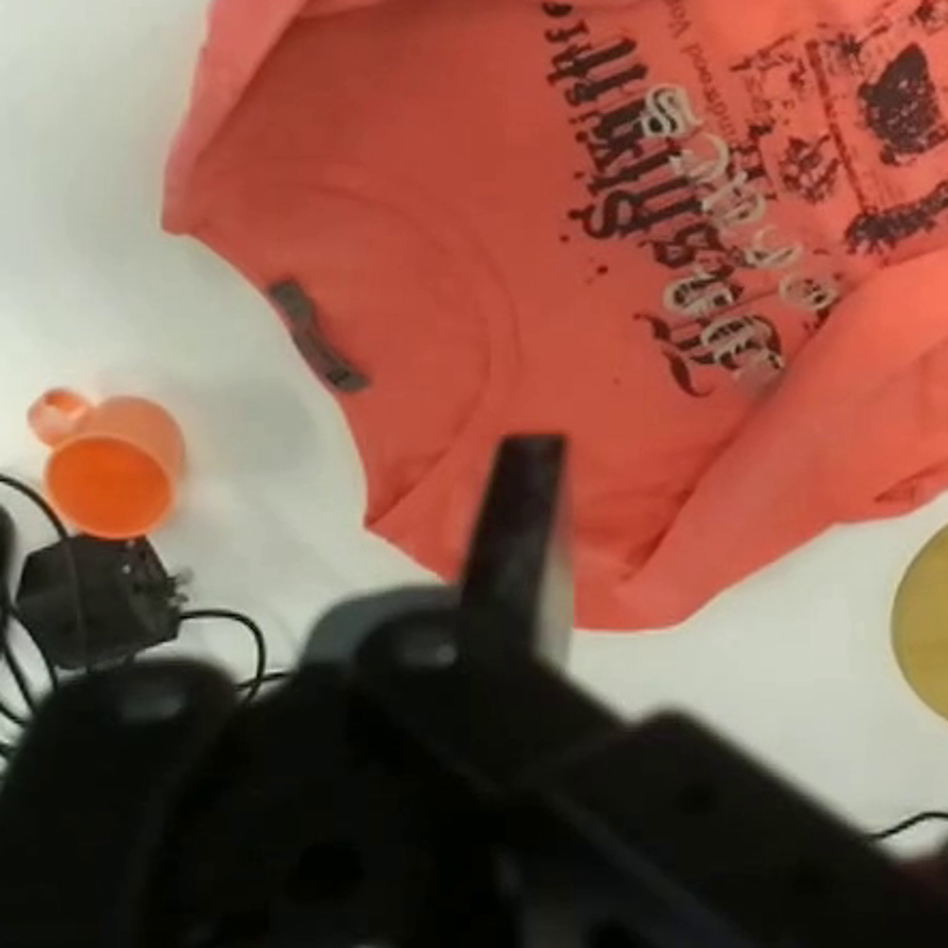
1. Where along the depth axis is the orange cup seen at column 110, row 437, counting from the camera? Measure in inches. Roughly is fine. Digits only.
28
